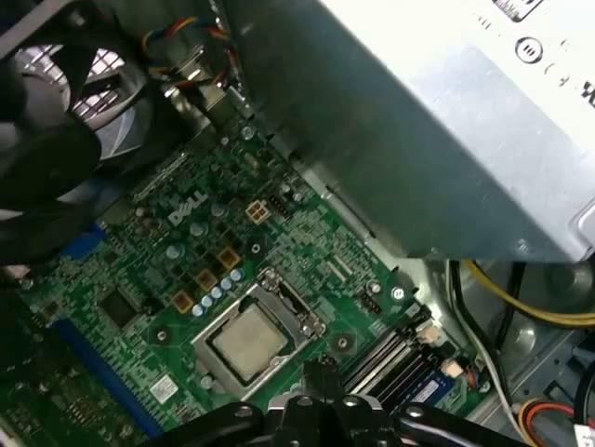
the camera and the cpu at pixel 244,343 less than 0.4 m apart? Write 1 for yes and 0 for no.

1

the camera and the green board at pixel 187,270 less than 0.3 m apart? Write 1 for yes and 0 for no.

1

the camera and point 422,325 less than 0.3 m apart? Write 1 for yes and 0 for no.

1

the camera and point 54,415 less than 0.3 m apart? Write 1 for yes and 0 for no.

1

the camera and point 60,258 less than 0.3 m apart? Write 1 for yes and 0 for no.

1

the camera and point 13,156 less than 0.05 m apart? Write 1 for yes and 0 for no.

0

